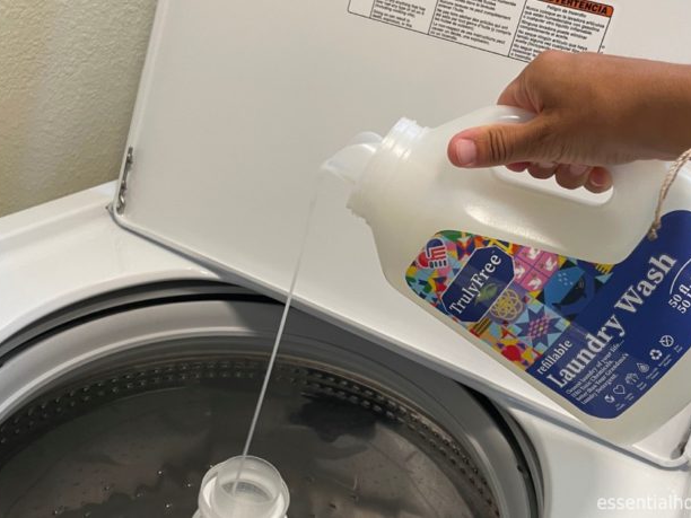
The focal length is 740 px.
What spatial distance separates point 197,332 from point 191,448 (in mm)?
163

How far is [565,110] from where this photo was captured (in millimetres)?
588

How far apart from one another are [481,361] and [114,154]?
752 millimetres

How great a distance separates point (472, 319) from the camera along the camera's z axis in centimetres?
69

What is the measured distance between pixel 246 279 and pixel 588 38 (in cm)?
51

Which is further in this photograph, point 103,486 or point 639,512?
point 103,486

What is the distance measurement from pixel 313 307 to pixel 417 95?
29 cm

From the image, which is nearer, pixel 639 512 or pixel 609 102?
pixel 609 102

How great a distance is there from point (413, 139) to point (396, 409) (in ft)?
1.63

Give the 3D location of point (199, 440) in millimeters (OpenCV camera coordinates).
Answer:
(-191, 238, 976)

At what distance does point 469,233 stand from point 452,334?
0.25m

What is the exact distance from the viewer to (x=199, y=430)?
99 cm

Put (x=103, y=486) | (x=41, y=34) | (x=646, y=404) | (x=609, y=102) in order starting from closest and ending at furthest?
(x=609, y=102) < (x=646, y=404) < (x=103, y=486) < (x=41, y=34)

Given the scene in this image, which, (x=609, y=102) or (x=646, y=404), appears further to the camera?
(x=646, y=404)

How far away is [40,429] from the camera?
90cm

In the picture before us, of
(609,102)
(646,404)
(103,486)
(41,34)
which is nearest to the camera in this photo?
(609,102)

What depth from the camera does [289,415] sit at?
3.41 ft

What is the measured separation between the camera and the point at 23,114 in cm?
109

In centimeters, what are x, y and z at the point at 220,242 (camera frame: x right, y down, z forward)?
(-17, -2, 99)

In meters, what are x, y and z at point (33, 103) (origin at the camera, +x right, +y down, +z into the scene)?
(-0.45, -0.23, 1.09)

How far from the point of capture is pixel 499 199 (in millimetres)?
648

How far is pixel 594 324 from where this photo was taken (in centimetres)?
66

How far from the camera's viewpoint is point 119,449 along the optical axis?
929mm
